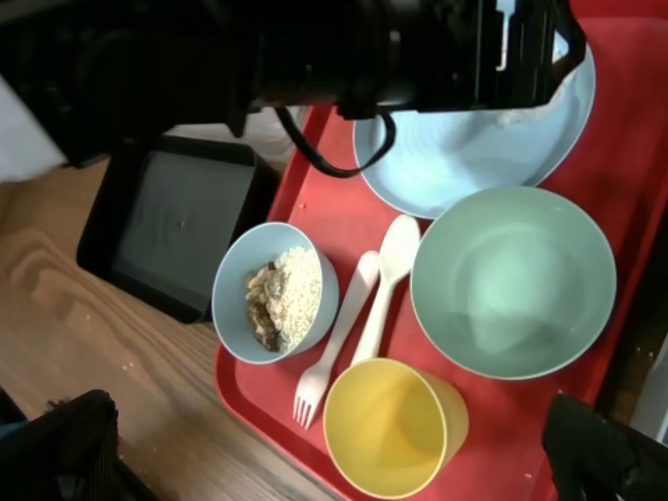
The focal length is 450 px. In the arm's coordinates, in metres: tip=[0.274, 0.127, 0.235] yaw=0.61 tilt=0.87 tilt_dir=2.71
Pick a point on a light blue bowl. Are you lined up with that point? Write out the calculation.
Light blue bowl: at (273, 237)
Where the gripper would land if lowered straight down: (520, 394)
Offset right in the image: about -0.189 m
Offset up in the image: about 0.132 m
Image right, in the arm's axes = (cos(yaw), sin(yaw)) = (cos(0.61), sin(0.61)) = (0.820, 0.573)
Image up, in the arm's axes = (-sin(yaw), cos(yaw)) = (-0.573, 0.820)
Move = offset right * image right + offset up * image up = -0.189 * (0.820, 0.573) + 0.132 * (-0.573, 0.820) = (-0.231, 0.000) m
Goal = tip + move = (0.274, 0.127) + (-0.231, 0.000) = (0.043, 0.127) m
Length of the move = sqrt((-0.231)^2 + 0.000^2) = 0.231 m
Lined up (within 0.02 m)? 0.231 >= 0.02, so no
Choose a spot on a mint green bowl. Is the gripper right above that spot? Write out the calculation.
Mint green bowl: at (515, 263)
Where the gripper would land if lowered straight down: (520, 394)
Offset right in the image: about 0.007 m
Offset up in the image: about 0.087 m
Image right, in the arm's axes = (cos(yaw), sin(yaw)) = (cos(0.61), sin(0.61)) = (0.820, 0.573)
Image up, in the arm's axes = (-sin(yaw), cos(yaw)) = (-0.573, 0.820)
Move = offset right * image right + offset up * image up = 0.007 * (0.820, 0.573) + 0.087 * (-0.573, 0.820) = (-0.044, 0.075) m
Goal = tip + move = (0.274, 0.127) + (-0.044, 0.075) = (0.230, 0.202) m
Length of the move = sqrt((-0.044)^2 + 0.075^2) = 0.087 m
Lined up (within 0.02 m)? 0.087 >= 0.02, so no
